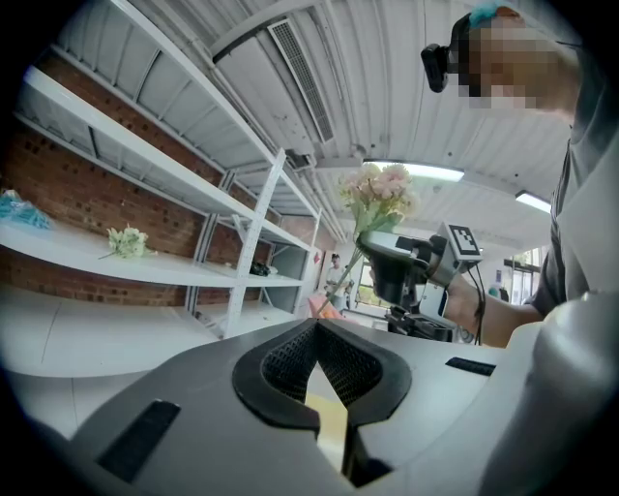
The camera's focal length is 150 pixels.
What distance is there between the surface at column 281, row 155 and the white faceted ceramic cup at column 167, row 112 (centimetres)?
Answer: I don't see any white faceted ceramic cup in this image.
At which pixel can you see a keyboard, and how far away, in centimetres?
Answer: There isn't a keyboard in this view.
